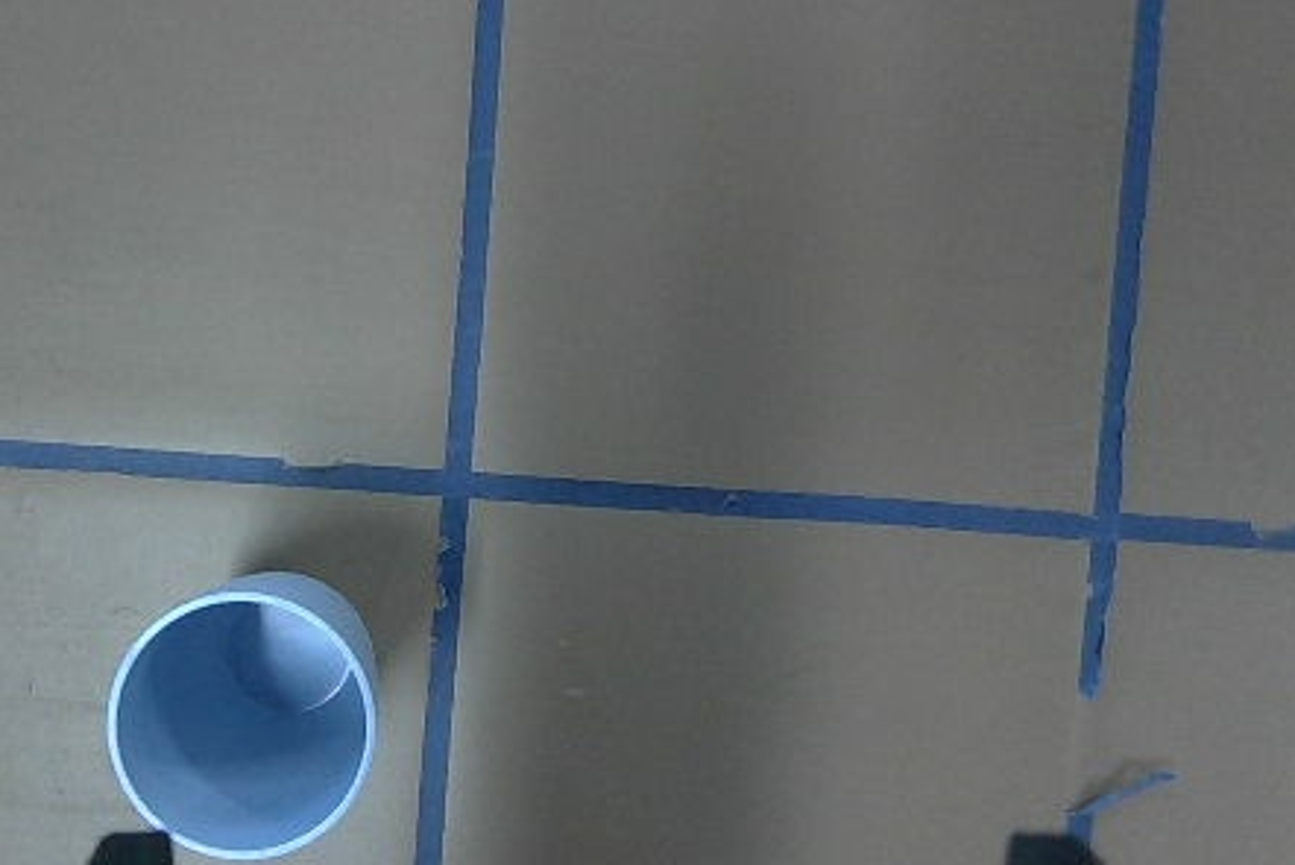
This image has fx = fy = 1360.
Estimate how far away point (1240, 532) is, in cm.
50.3
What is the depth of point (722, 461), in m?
0.501
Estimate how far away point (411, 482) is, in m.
0.501
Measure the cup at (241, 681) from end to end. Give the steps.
True span ~ 8.1 cm
Edges: (241, 579), (241, 857)
Span in the image = 857 - 579 = 278 px
